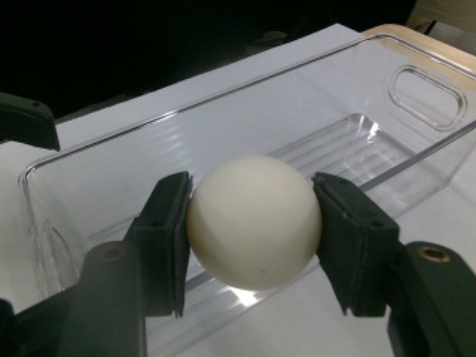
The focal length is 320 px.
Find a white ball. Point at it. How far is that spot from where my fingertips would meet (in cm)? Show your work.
Where the fingertips would meet: at (248, 197), depth ≈ 11.2 cm
White ball: at (255, 217), depth ≈ 8.3 cm
Ahead = object depth - fingertip depth = 8.3 - 11.2 = -2.9 cm
Right of the fingertips ≈ 0.0 cm
Down from the fingertips ≈ 0.4 cm
Straight-line distance = sqrt(ahead^2 + right^2 + down^2) = sqrt((-2.9)^2 + 0.0^2 + 0.4^2) = 2.9 cm
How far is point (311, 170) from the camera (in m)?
0.247
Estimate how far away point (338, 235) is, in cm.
8.1
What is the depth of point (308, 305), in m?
0.182
